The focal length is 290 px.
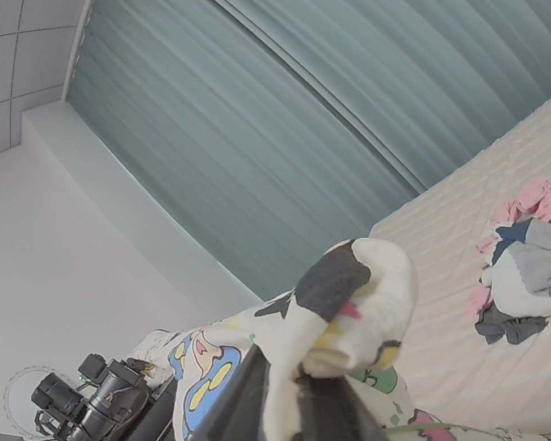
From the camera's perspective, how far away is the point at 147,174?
2.310 m

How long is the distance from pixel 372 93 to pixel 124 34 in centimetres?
176.1

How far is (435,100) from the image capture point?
4.085 feet

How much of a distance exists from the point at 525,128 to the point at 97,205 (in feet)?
8.697

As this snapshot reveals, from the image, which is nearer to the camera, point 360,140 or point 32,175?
point 360,140

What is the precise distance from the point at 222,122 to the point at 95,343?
1.839 metres

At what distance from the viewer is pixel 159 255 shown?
221.8cm

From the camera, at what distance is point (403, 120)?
4.460 feet

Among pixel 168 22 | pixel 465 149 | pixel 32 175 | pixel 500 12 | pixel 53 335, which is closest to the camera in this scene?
pixel 500 12

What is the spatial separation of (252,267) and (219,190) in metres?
0.679

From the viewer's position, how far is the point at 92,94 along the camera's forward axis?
212.4 centimetres

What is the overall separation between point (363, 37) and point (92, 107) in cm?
227.2

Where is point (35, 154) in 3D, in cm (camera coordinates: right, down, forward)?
(-217.4, -53.7, 215.3)

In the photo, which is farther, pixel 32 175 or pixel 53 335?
pixel 32 175

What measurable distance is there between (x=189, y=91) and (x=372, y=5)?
122.4 centimetres

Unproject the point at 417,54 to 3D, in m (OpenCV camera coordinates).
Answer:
(0.677, -0.769, 1.165)

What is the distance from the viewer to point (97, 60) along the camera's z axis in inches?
75.70

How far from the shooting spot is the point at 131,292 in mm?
2275

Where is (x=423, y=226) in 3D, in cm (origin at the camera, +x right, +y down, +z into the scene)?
(58.6, 3.5, 109.3)

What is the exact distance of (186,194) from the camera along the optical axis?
2.240m

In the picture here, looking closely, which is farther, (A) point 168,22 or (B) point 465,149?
(A) point 168,22

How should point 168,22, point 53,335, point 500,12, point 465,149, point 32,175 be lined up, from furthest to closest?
point 32,175
point 53,335
point 168,22
point 465,149
point 500,12

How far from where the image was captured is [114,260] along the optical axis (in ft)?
7.591
